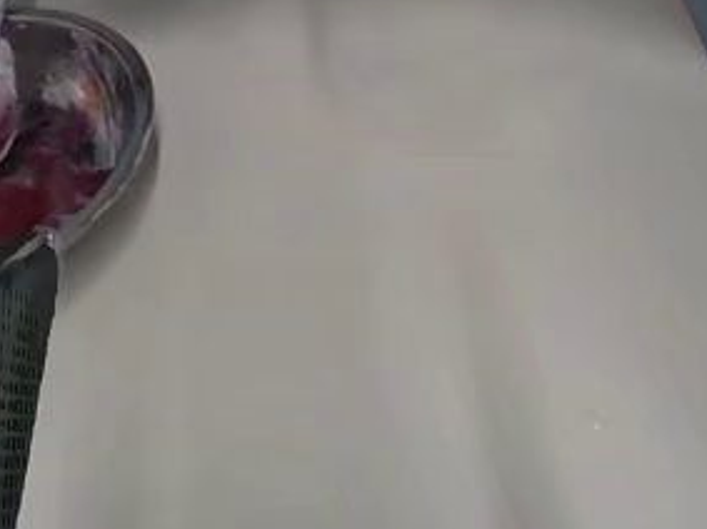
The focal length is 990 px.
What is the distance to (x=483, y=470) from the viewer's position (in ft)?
0.71

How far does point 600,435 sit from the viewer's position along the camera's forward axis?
0.717ft

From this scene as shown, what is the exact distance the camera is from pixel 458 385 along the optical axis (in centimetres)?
23.2

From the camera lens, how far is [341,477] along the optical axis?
8.70 inches

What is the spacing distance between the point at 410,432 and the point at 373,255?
0.177ft

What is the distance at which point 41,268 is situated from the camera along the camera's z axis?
0.10 m

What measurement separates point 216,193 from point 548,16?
0.12m

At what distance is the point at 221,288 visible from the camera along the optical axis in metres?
0.26

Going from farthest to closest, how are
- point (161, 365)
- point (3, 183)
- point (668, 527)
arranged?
point (3, 183) → point (161, 365) → point (668, 527)

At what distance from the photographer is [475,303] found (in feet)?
0.81

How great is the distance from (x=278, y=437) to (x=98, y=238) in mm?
88

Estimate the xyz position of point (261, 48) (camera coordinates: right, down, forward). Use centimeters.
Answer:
(-3.1, -7.2, 32.4)

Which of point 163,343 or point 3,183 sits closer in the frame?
point 163,343

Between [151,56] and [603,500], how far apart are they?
20.7 cm

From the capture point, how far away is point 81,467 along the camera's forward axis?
23.1 centimetres

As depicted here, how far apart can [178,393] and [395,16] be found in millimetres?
153

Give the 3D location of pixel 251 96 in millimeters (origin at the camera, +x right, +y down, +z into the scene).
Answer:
(-33, -54, 310)

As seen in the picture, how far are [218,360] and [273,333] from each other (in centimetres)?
1.5

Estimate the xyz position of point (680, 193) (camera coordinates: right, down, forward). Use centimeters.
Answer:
(8.5, -1.9, 26.0)

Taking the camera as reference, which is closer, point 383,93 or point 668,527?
point 668,527

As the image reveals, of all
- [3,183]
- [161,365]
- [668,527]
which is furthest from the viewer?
[3,183]

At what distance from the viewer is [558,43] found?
30.7cm

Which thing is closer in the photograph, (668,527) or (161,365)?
(668,527)
